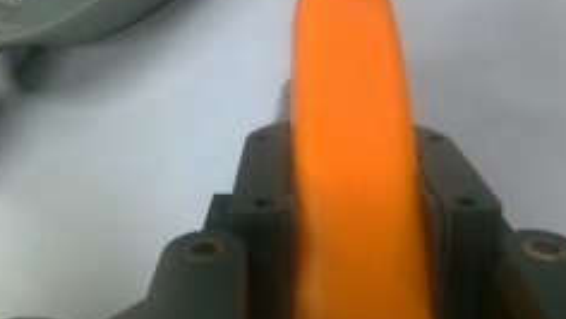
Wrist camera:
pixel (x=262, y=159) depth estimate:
9 cm
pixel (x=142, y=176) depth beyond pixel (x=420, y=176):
11 cm
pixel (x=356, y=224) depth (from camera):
8 cm
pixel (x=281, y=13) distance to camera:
19 cm
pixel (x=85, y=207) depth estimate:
20 cm
